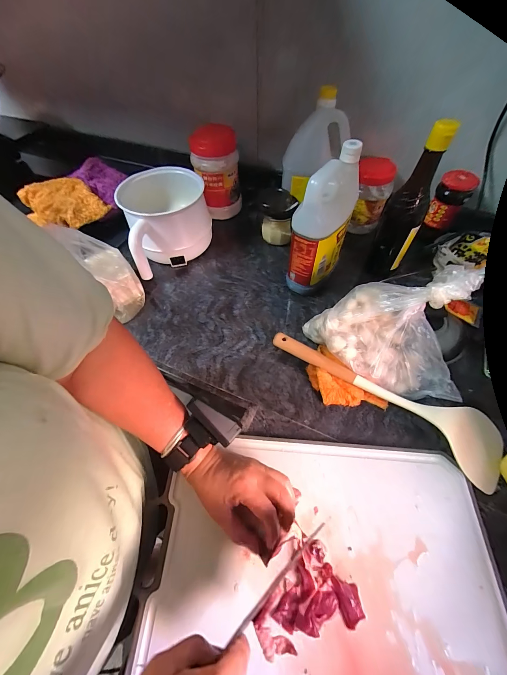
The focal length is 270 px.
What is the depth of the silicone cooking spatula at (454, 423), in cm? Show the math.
Endpoints: (279, 332), (497, 485)
Real span: about 40.0 cm
Apparent span = sqrt((497 - 279)^2 + (485 - 332)^2) = 266 px
Distance = focal length * real span / apparent span = 270 * 40.0 / 266 = 40.6 cm
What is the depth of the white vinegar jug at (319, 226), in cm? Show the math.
Endpoints: (349, 139), (300, 294)
Real span: about 28.9 cm
Apparent span = sqrt((349 - 300)^2 + (294 - 139)^2) = 163 px
Distance = focal length * real span / apparent span = 270 * 28.9 / 163 = 47.9 cm
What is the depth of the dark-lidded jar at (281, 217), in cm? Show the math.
Endpoints: (282, 189), (269, 244)
Real span: about 13.0 cm
Apparent span = sqrt((282 - 269)^2 + (244 - 189)^2) = 57 px
Distance = focal length * real span / apparent span = 270 * 13.0 / 57 = 61.6 cm
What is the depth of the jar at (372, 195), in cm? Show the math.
Endpoints: (380, 157), (366, 234)
Real span: about 17.0 cm
Apparent span = sqrt((380 - 366)^2 + (234 - 157)^2) = 78 px
Distance = focal length * real span / apparent span = 270 * 17.0 / 78 = 58.8 cm
